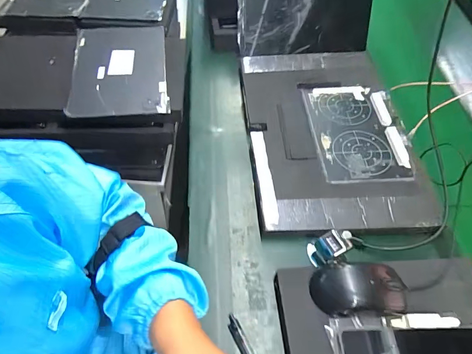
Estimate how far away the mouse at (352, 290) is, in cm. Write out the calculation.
Edges: (308, 290), (406, 285)
Real size ≈ 12.1 cm
Apparent size = sqrt((406 - 308)^2 + (290 - 285)^2) = 98 px
Focal length ≈ 330 px
Distance from the camera = focal length * real size / apparent size = 330 * 12.1 / 98 = 40.7 cm
